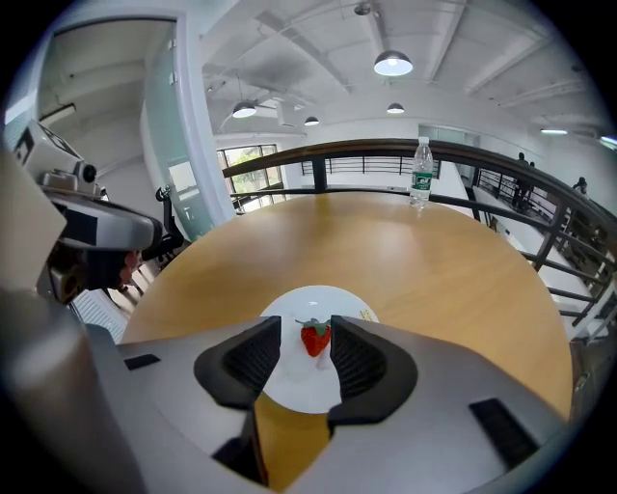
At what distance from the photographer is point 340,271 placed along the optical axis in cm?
25.2

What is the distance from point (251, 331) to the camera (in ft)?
0.229

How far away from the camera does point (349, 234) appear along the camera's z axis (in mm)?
349

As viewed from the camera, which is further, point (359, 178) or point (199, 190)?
point (359, 178)

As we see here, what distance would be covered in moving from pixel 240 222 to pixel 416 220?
60.7cm

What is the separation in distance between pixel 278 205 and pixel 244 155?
5516mm

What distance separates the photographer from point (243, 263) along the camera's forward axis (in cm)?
30.9

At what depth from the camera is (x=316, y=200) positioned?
623 mm

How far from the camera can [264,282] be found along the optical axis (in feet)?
0.836

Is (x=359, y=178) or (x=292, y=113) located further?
(x=359, y=178)

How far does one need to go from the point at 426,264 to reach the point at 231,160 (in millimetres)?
5806

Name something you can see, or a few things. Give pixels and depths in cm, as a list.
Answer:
- strawberry [314,338]: 14.7 cm
- bottle [420,173]: 37.3 cm

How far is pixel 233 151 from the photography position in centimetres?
424.6

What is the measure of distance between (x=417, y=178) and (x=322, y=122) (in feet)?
21.150

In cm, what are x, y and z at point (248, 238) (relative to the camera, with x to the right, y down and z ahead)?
(-17.5, -1.7, 40.5)

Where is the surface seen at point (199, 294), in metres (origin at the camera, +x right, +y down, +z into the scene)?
(-0.216, 0.099, 0.241)

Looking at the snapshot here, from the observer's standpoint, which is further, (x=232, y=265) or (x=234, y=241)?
(x=234, y=241)

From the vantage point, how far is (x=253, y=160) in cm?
88.0
